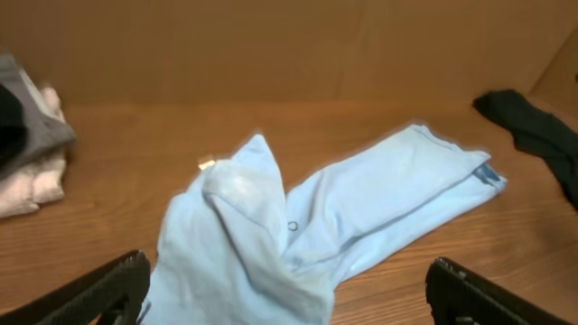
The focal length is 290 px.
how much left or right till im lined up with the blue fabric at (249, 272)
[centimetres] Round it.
4 centimetres to the left

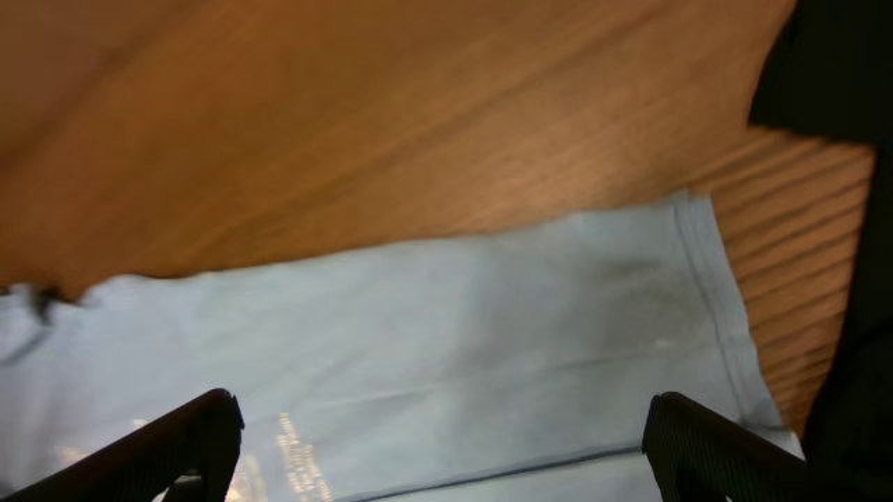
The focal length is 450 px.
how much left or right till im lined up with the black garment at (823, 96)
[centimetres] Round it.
16 centimetres to the right

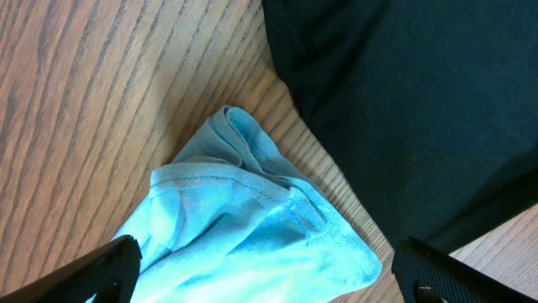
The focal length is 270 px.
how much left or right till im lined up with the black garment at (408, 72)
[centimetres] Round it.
9 centimetres to the right

